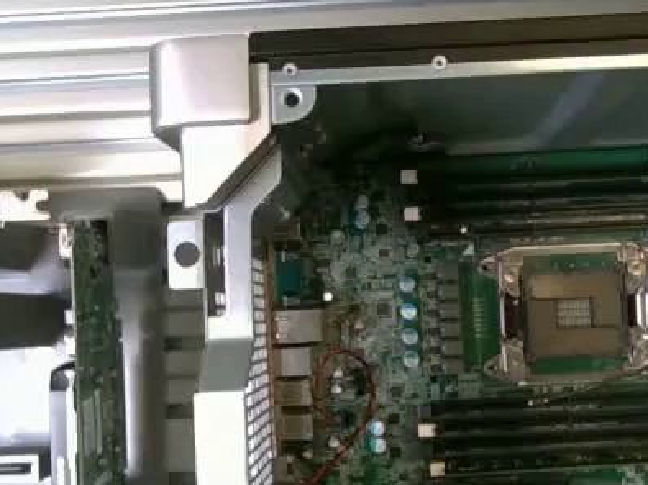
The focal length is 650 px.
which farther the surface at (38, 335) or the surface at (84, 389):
the surface at (38, 335)
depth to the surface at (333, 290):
0.36 m
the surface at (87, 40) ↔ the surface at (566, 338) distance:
0.34 m
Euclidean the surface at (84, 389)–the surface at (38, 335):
0.08 m
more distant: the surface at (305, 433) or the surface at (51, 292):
the surface at (51, 292)
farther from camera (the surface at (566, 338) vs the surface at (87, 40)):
the surface at (87, 40)
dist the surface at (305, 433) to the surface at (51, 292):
0.18 m
